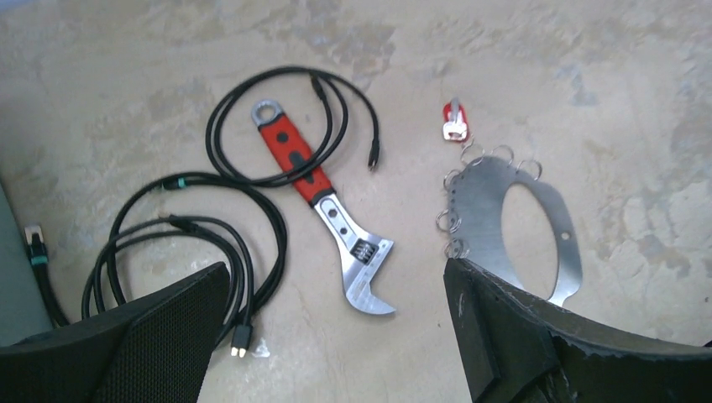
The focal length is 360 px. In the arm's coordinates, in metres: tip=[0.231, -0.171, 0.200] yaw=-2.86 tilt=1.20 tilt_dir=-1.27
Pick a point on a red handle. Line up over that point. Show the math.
Red handle: pixel (288, 146)
Going straight down, the gripper lands at: (359, 303)
Gap right in the image ≈ -0.072 m
Gap up in the image ≈ 0.153 m
Image right, in the arm's axes = (cos(yaw), sin(yaw)) = (cos(-2.86), sin(-2.86)) = (-0.961, -0.278)
Image up, in the arm's axes = (-sin(yaw), cos(yaw)) = (0.278, -0.961)
Move = gap right × image right + gap up × image up = -0.072 × (-0.961, -0.278) + 0.153 × (0.278, -0.961) = (0.112, -0.127) m
Goal = tip + move = (0.231, -0.171) + (0.112, -0.127) = (0.343, -0.298) m
Length of the move = √(0.112² + (-0.127)²) = 0.169 m
Already lined up (within 0.02 m)? 0.169 ≥ 0.02, so no
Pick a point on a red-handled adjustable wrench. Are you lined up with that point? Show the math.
Red-handled adjustable wrench: pixel (364, 248)
Going straight down, the gripper lands at: (359, 303)
Gap right in the image ≈ 0.005 m
Gap up in the image ≈ 0.049 m
Image right, in the arm's axes = (cos(yaw), sin(yaw)) = (cos(-2.86), sin(-2.86)) = (-0.961, -0.278)
Image up, in the arm's axes = (-sin(yaw), cos(yaw)) = (0.278, -0.961)
Move = gap right × image right + gap up × image up = 0.005 × (-0.961, -0.278) + 0.049 × (0.278, -0.961) = (0.009, -0.048) m
Goal = tip + move = (0.231, -0.171) + (0.009, -0.048) = (0.240, -0.219) m
Length of the move = √(0.009² + (-0.048)²) = 0.049 m
Lined up (within 0.02 m)? 0.049 ≥ 0.02, so no
